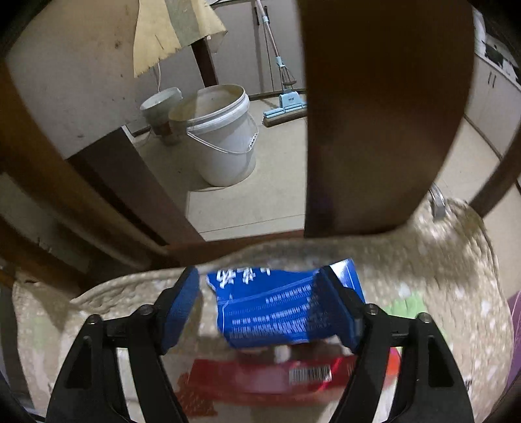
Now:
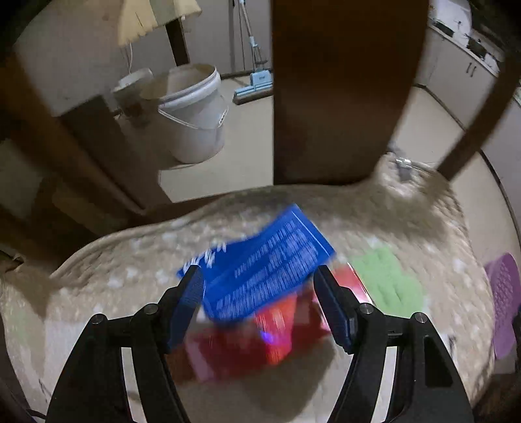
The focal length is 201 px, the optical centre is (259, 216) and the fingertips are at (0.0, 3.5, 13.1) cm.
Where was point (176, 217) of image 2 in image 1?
[202, 262]
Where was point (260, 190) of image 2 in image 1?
[289, 242]
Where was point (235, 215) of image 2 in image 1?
[263, 265]
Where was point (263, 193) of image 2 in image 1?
[292, 247]
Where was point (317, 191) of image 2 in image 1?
[349, 242]
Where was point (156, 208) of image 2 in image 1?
[180, 247]
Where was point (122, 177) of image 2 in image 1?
[141, 212]
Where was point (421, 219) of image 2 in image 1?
[452, 262]
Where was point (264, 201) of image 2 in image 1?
[293, 253]
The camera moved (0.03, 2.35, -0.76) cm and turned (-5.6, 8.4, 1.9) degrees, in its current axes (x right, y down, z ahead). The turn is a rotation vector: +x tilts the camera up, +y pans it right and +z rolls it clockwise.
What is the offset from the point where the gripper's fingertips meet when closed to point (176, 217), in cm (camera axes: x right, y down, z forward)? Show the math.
Match in image 1: (202, 262)
Lens distortion: too large to triangulate
Depth by eye ≈ 16.3 cm
Right of the camera ≈ -7.1 cm
Down from the camera ≈ 0.1 cm
From the fingertips = (right, down, depth) - fingertips = (-7.1, 0.1, 16.3) - (0.0, 3.5, 13.1) = (-7.1, -3.4, 3.2) cm
Would the fingertips close on that exact spot? no
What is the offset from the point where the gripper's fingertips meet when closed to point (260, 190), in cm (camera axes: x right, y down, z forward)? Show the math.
Match in image 1: (289, 242)
Lens distortion: small
Without the rotation = (289, 242) rotated by (5.6, -8.4, -1.9) degrees = (260, 222)
Disparity in y = 222 - 190 = 32 px
Pixels from centre = 222 - 216 = 6 px
Depth = (focal length · move down - pixels from centre · move ahead) / disparity = (201 · 2.35 - 6 · (-0.76)) / 32 = (472.35 - (-4.56)) / 32 = 476.91 / 32 = 14.9 cm
Right of the camera = (x - centre x) · depth / focal length = (260 - 259) · 14.9 / 201 = 0.1 cm
Down from the camera = (y - centre y) · depth / focal length = (190 - 216) · 14.9 / 201 = -1.9 cm
From the fingertips = (right, down, depth) - fingertips = (0.1, -1.9, 14.9) - (0.0, 3.5, 13.1) = (0.1, -5.4, 1.8) cm
Would the fingertips close on that exact spot? no
